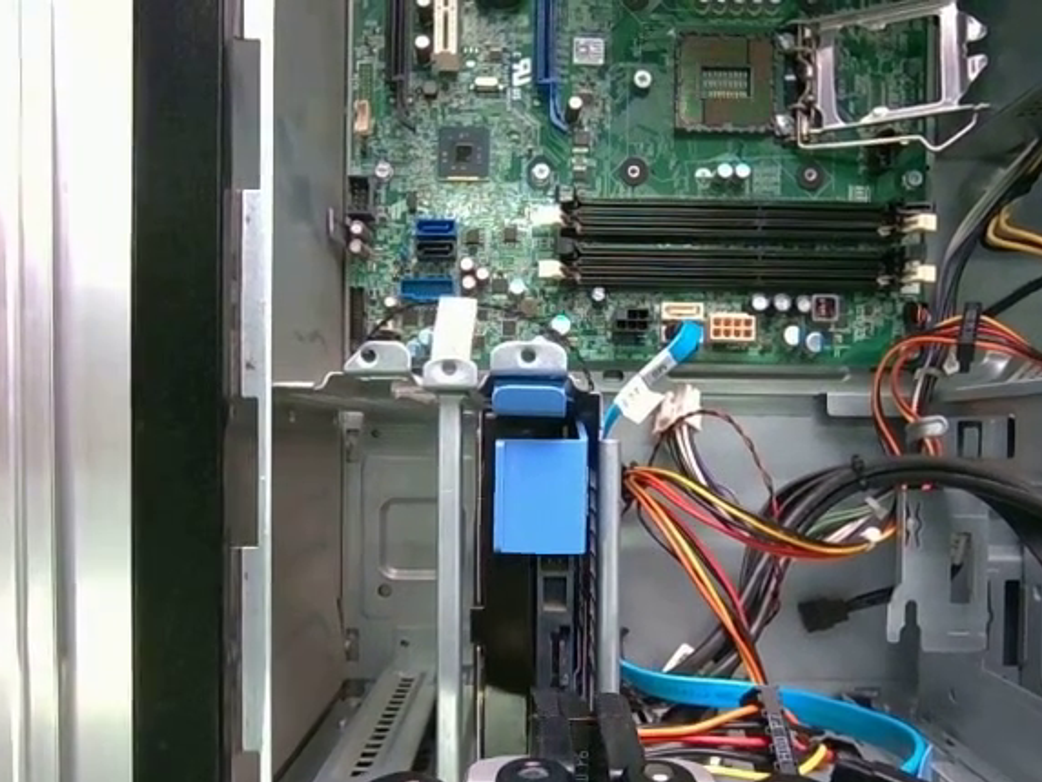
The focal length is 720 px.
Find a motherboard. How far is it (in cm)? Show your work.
Pixel: (585, 164)
Endpoints: (348, 184), (928, 184)
Size in pixels = 928 - 348 = 580 px
Real size ≈ 24.2 cm
Depth = focal length × real size / size in pixels = 720 × 24.2 / 580 = 30.0 cm
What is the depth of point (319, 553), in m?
0.276
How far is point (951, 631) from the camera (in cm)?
26.3
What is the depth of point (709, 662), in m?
0.249
